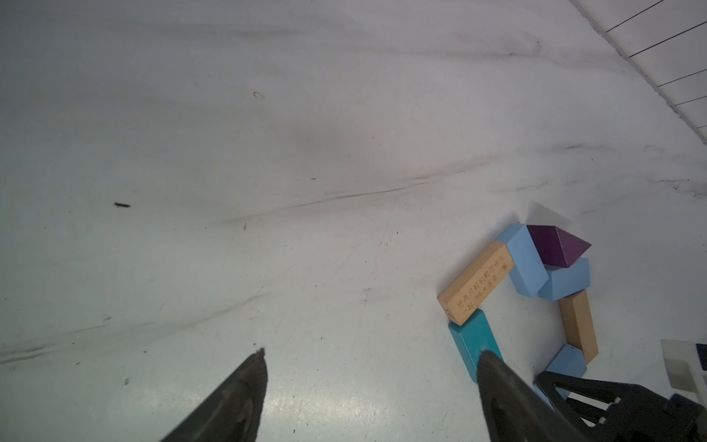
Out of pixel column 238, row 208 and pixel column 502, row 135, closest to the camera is pixel column 238, row 208.
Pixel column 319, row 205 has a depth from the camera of 19 centimetres.
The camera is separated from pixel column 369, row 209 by 20 centimetres.
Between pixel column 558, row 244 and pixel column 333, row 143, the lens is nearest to pixel column 333, row 143.
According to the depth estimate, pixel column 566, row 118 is 28 centimetres from the camera.
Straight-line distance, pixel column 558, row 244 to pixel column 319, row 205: 23 centimetres.
